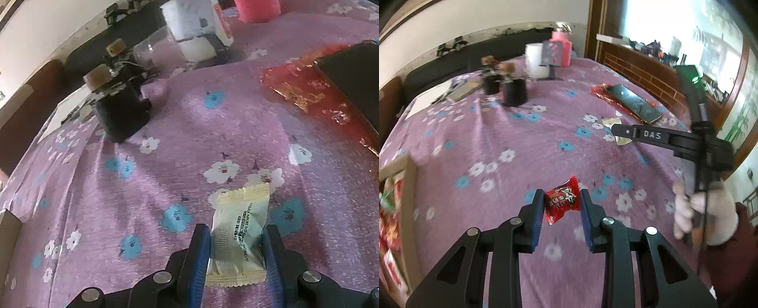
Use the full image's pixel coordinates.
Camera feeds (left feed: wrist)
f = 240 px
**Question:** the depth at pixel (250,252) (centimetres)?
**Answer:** approx. 10.8cm

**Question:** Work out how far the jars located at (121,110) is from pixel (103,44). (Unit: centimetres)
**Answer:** approx. 140.7cm

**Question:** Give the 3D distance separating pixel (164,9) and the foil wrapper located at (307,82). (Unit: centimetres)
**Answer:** approx. 25.1cm

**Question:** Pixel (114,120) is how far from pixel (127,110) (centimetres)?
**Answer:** approx. 2.0cm

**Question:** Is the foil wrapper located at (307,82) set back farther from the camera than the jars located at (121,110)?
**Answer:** no

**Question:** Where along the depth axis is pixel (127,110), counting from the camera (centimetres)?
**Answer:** approx. 27.6cm

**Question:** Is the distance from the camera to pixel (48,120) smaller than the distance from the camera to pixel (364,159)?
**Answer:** no

